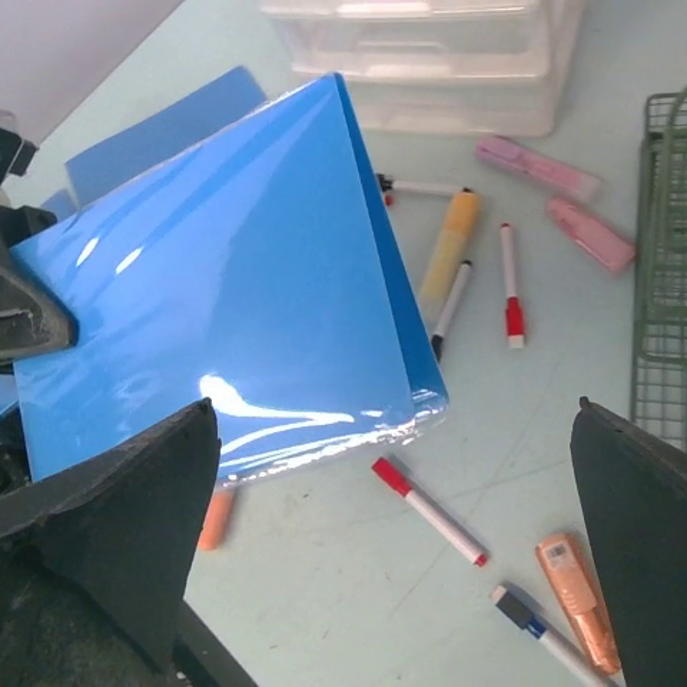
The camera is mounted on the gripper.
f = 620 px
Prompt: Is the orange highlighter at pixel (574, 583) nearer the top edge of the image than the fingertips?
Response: no

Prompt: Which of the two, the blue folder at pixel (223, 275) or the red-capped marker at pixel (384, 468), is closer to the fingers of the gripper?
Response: blue folder

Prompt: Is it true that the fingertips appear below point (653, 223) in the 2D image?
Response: yes

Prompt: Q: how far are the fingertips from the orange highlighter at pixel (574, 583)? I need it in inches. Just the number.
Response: 11.7

